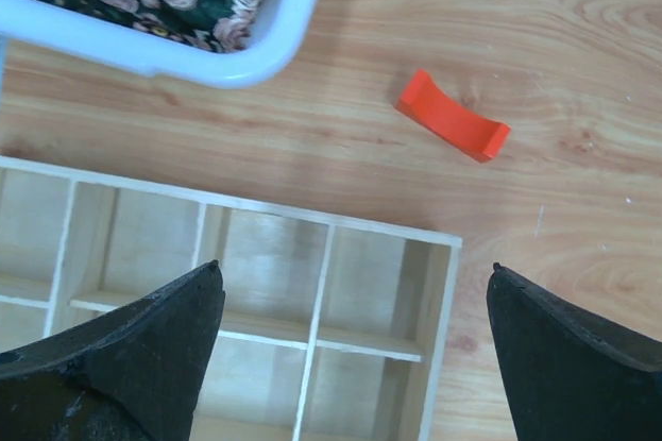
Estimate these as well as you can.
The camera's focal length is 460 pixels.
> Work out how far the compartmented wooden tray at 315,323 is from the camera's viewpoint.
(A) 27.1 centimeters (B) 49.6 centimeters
A
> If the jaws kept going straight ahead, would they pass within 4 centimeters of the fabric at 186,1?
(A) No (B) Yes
A
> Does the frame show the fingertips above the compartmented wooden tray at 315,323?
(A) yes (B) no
A
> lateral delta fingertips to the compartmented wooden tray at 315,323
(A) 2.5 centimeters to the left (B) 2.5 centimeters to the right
A
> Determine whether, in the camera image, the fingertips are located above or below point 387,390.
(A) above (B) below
A
